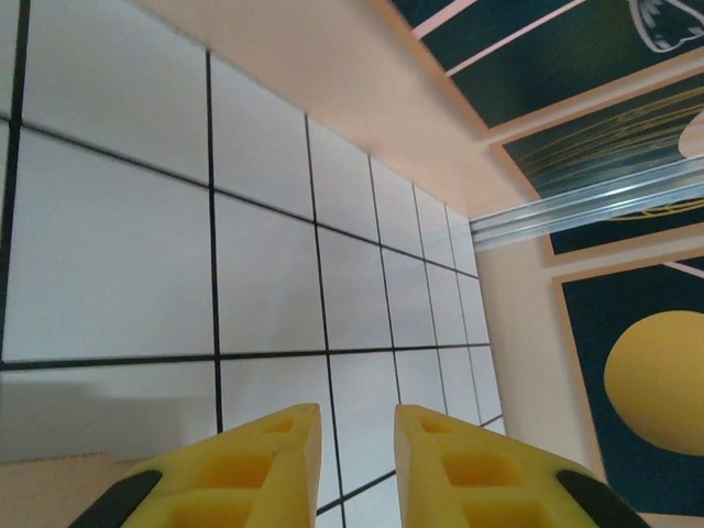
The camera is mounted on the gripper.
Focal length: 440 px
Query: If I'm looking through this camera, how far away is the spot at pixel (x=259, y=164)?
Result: approximately 30.1 centimeters
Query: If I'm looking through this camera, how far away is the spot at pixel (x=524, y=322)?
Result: approximately 65.9 centimeters
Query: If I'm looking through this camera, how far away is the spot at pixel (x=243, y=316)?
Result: approximately 26.0 centimeters
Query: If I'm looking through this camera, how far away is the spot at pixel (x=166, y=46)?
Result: approximately 25.5 centimeters
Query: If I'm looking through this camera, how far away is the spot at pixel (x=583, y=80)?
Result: approximately 36.5 centimeters
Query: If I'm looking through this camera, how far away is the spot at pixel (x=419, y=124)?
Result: approximately 40.2 centimeters
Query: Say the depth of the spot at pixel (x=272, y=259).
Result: approximately 29.3 centimeters
